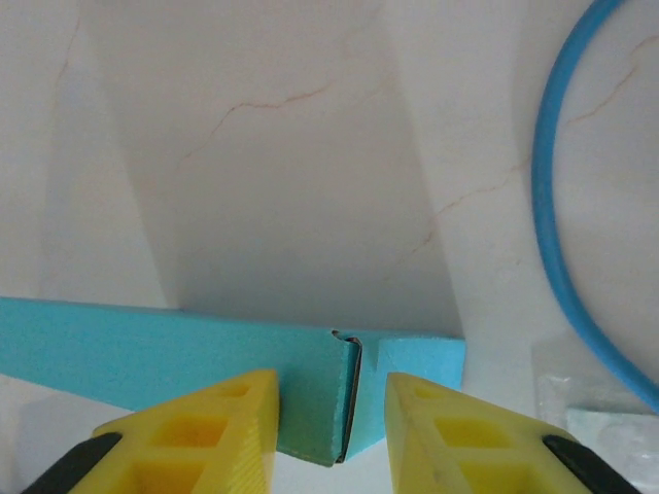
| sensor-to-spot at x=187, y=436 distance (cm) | 7 |
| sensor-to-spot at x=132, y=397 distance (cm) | 13 |
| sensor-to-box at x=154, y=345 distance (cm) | 13 |
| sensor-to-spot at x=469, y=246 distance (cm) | 20 |
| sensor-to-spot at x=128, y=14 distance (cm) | 32 |
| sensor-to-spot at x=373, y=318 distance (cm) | 22 |
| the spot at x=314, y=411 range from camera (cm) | 9 |
